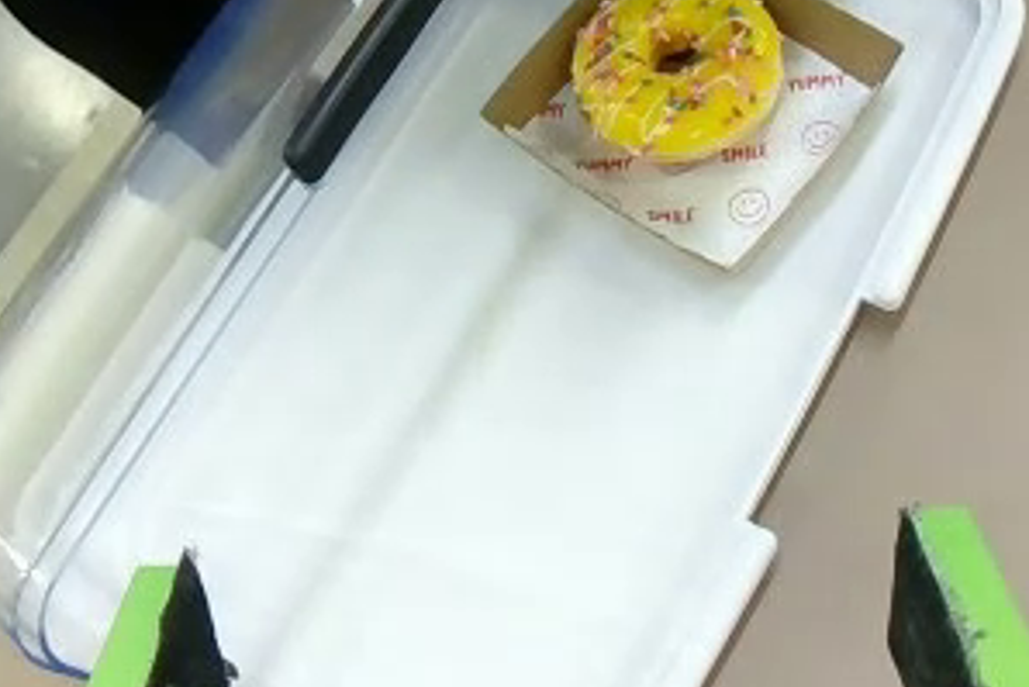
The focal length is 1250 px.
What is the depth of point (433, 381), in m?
0.528
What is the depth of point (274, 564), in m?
0.506
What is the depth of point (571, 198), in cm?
55.3
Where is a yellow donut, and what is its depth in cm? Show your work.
Location: (681, 60)
Endpoints: (574, 65), (778, 65)
Size in pixels = 778 - 574 = 204 px
Physical size ~ 9.0 cm
Distance = focal length * physical size / size in pixels = 1250 * 9.0 / 204 = 55.1 cm
